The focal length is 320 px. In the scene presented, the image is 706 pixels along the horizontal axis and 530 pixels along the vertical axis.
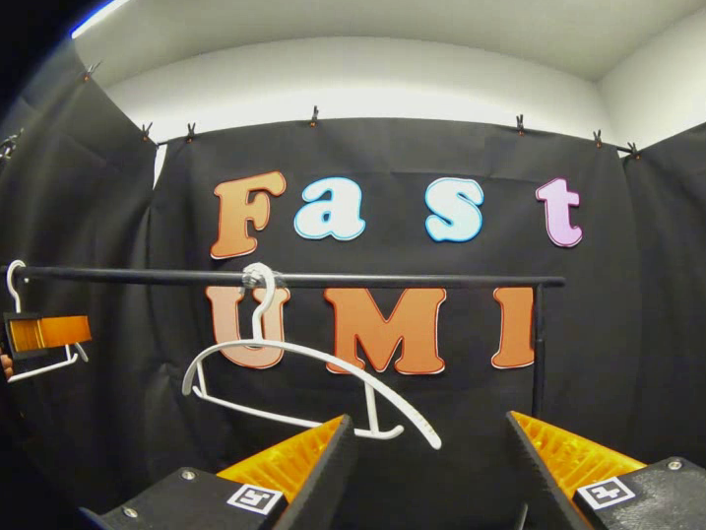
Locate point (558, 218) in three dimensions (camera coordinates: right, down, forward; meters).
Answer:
(0.741, -0.208, 0.957)

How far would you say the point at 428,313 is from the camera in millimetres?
933

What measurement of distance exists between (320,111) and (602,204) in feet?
4.228

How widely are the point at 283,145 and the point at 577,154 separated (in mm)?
1225

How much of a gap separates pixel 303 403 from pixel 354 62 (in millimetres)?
1760

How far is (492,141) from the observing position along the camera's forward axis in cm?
106.2

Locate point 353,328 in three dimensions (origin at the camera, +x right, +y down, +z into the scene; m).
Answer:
(-0.001, 0.222, 0.956)

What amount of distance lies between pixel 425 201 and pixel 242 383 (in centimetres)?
95.3

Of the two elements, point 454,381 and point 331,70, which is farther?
point 331,70

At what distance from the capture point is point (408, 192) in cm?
103.4

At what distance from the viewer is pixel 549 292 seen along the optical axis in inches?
36.21

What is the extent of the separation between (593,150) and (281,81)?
4.978ft

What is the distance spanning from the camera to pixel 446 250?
0.984 m

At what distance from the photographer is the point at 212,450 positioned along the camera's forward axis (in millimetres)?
992

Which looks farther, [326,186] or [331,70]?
[331,70]

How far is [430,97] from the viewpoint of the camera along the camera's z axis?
1297 mm

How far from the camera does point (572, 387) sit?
85.4 centimetres

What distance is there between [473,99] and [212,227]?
1.367 meters

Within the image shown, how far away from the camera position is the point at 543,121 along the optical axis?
129.3 cm

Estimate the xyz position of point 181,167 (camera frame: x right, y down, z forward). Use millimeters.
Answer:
(-737, -449, 1109)

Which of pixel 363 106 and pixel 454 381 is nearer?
pixel 454 381
